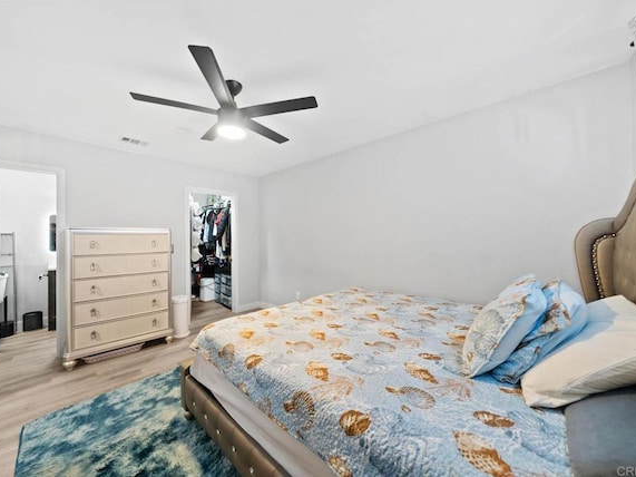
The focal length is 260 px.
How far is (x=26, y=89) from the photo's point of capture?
1.80 meters

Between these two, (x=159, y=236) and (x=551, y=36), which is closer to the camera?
(x=551, y=36)

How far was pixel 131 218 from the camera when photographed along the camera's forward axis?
3099 millimetres

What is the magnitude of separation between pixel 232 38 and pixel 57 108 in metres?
1.84

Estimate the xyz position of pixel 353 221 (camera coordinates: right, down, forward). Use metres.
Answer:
(0.42, -0.21, 3.23)

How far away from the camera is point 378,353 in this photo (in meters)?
1.29

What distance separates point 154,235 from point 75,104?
1.41 m

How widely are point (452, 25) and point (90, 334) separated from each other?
3.84 m

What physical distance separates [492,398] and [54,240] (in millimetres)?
5314

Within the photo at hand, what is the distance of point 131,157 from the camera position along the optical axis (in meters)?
3.10

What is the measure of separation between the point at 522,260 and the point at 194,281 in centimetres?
506

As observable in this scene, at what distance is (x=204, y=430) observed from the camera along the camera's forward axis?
1637 millimetres

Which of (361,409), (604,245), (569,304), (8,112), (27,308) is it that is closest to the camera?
(361,409)

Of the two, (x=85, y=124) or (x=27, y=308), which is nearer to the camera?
(x=85, y=124)

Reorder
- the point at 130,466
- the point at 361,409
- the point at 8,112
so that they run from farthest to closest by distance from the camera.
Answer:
the point at 8,112, the point at 130,466, the point at 361,409

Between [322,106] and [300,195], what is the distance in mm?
1713

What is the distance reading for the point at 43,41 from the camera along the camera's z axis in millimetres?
1396

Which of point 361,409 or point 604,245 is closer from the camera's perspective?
point 361,409

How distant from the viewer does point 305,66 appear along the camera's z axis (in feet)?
5.64

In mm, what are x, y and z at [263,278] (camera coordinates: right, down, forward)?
(-978, 692, 4486)

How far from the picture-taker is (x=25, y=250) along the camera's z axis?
347cm

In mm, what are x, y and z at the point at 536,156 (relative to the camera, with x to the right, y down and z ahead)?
(1690, -639, 2122)

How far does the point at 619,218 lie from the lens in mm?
1645
